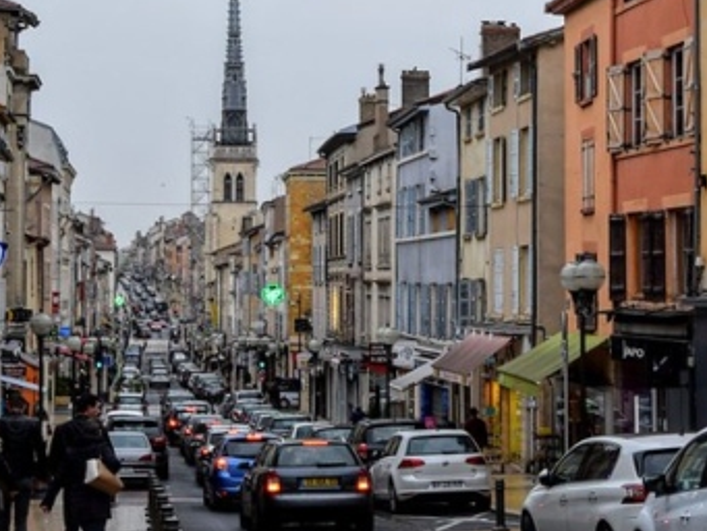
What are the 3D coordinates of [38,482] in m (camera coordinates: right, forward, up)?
(-3.26, 18.73, -2.24)

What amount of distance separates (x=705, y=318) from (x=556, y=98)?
14.0 metres

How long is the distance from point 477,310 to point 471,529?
23.8m

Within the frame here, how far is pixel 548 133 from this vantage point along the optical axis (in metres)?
43.4

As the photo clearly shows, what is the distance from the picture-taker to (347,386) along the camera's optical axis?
75.3m

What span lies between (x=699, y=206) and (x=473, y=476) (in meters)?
5.91

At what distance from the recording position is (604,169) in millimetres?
36651

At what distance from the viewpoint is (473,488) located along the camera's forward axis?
99.7ft

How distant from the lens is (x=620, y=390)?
36358 mm

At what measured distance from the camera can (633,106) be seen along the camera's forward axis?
3515 centimetres

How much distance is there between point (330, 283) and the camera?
80.0 m

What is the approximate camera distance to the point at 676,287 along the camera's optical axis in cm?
3297

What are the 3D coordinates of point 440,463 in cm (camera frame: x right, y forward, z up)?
(145, 3033, -330)

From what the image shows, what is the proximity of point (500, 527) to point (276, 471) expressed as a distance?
3.32 meters

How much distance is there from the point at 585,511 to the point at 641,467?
0.83m

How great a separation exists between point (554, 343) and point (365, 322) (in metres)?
31.3

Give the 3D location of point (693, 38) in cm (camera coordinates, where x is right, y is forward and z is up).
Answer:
(580, 3087, 388)

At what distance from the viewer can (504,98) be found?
46637 mm
